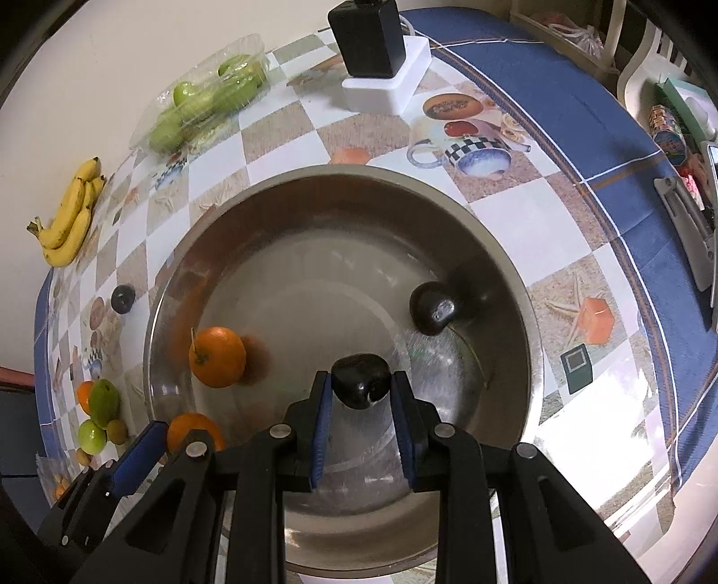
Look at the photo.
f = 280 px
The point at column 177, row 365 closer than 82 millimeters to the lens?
No.
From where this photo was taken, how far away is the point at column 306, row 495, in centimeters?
Roughly 13.9 centimeters.
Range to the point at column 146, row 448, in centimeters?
Roughly 10.7 centimeters.
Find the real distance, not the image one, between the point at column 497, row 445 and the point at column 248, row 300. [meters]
Roughly 0.168 meters.
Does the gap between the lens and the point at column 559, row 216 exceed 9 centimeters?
Yes.
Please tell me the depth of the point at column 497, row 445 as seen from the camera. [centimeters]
Roughly 10.7 centimeters.
